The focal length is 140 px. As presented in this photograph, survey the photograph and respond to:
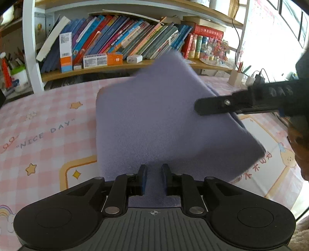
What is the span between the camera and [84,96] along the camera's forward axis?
1.177ft

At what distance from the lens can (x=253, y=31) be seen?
48.6cm

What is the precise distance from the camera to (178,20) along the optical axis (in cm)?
53.3

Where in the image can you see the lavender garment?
(154, 115)

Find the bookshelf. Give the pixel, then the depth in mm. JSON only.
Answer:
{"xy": [119, 44], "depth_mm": 469}

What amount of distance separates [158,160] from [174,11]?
0.77m

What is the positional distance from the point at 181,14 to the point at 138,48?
34.9 centimetres

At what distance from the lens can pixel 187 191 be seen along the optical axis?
76mm

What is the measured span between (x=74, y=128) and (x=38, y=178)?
127 mm

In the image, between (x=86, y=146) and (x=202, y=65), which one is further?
(x=202, y=65)

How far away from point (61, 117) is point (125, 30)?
393 millimetres

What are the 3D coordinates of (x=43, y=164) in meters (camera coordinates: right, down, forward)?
(-0.188, 0.053, 0.186)

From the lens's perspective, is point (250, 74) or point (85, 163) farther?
point (250, 74)

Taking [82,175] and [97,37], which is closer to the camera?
[82,175]

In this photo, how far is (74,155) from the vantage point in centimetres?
21.3

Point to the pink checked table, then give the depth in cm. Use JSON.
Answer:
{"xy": [38, 123], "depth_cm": 25.7}

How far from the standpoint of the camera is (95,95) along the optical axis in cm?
36.3

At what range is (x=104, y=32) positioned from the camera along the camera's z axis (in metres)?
0.41

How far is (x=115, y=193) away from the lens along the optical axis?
73 millimetres

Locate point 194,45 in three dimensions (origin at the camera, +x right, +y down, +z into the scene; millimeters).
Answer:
(206, -458, 635)
